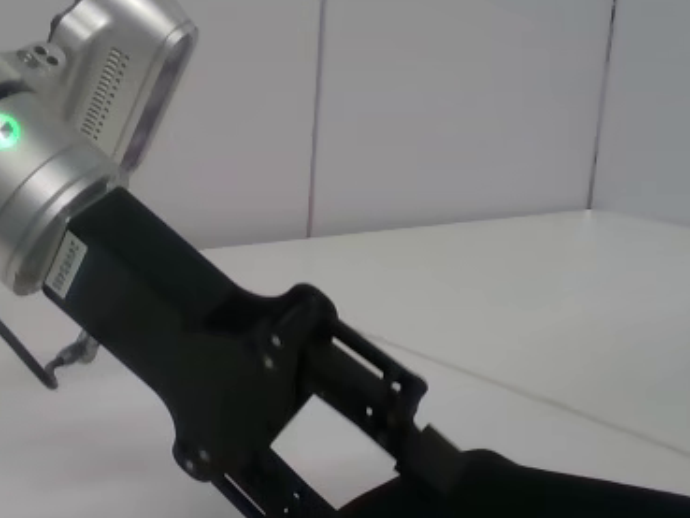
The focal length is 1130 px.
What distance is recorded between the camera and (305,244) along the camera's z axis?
3.412 feet

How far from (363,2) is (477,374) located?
0.516 m

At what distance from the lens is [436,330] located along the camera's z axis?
2.521 ft

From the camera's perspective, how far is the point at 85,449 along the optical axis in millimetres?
517

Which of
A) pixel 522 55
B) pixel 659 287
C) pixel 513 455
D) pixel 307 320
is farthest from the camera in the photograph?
pixel 522 55

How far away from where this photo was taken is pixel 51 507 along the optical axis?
453 mm

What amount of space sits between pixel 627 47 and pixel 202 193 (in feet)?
1.793

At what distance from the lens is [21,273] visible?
1.246 feet

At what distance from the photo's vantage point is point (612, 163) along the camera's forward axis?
1.313 m

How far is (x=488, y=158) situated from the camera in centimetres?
122.7

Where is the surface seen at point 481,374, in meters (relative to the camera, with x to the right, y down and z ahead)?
(0.080, 0.068, 0.671)

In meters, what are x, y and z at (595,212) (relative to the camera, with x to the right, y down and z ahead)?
(0.293, -0.055, 1.336)

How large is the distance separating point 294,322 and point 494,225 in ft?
2.881

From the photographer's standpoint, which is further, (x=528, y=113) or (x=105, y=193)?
(x=528, y=113)

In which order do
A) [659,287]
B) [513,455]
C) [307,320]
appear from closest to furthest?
[307,320] < [513,455] < [659,287]

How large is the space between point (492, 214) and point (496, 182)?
1.41 inches

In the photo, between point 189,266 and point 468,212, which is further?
point 468,212

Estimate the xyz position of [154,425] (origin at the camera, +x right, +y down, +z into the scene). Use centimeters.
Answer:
(-9.3, 8.2, 55.3)

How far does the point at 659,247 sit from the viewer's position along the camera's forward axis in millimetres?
1147

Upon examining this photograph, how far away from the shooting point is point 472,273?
0.958m

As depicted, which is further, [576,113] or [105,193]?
[576,113]

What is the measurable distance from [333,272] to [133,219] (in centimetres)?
55.1

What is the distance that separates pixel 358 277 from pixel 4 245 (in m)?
0.560
